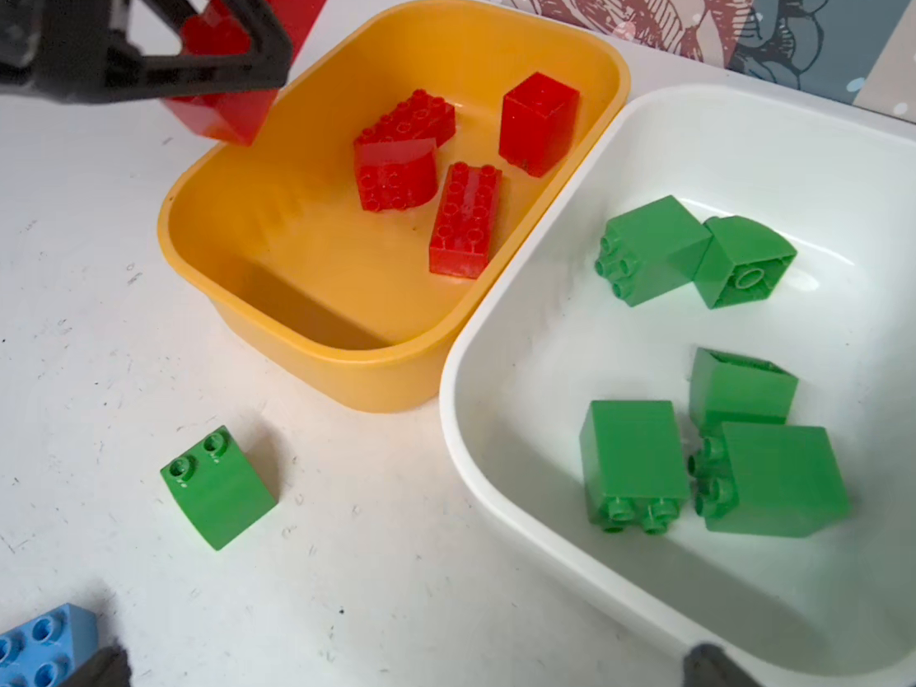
Would a rightward sideways sweep of the gripper, in the camera's view, be the direction that could clip the loose green brick @ (x=219, y=486)? Return JSON.
Answer: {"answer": "no"}
Imagine arms parked at each side of the frame. Which arm, right or left, would need to stretch less to reach the loose green brick @ (x=219, y=486)? Return JSON.
Answer: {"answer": "left"}
